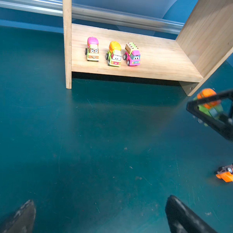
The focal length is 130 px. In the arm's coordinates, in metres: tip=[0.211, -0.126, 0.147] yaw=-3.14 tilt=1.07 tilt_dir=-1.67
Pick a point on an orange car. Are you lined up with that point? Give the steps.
Orange car: pixel (229, 172)
Going straight down, the gripper lands at: (81, 214)
Gap right in the picture ~ 0.300 m
Gap up in the picture ~ 0.069 m
Picture right, in the arm's axes = (cos(yaw), sin(yaw)) = (cos(-3.14), sin(-3.14)) = (-1.000, -0.002)
Picture up, in the arm's axes = (-sin(yaw), cos(yaw)) = (0.002, -1.000)
Move = gap right * picture right + gap up * picture up = 0.300 * (-1.000, -0.002) + 0.069 * (0.002, -1.000) = (-0.300, -0.070) m
New position = tip + move = (0.211, -0.126) + (-0.300, -0.070) = (-0.089, -0.196) m
Length of the move = sqrt((-0.300)**2 + (-0.070)**2) = 0.308 m
Lined up (within 0.02 m)? 0.308 >= 0.02, so no
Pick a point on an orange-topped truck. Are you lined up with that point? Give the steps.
Orange-topped truck: pixel (206, 93)
Going straight down, the gripper lands at: (81, 214)
Gap right in the picture ~ 0.171 m
Gap up in the picture ~ 0.144 m
Picture right, in the arm's axes = (cos(yaw), sin(yaw)) = (cos(-3.14), sin(-3.14)) = (-1.000, -0.002)
Picture up, in the arm's axes = (-sin(yaw), cos(yaw)) = (0.002, -1.000)
Move = gap right * picture right + gap up * picture up = 0.171 * (-1.000, -0.002) + 0.144 * (0.002, -1.000) = (-0.171, -0.144) m
New position = tip + move = (0.211, -0.126) + (-0.171, -0.144) = (0.040, -0.270) m
Length of the move = sqrt((-0.171)**2 + (-0.144)**2) = 0.224 m
Lined up (within 0.02 m)? 0.224 >= 0.02, so no
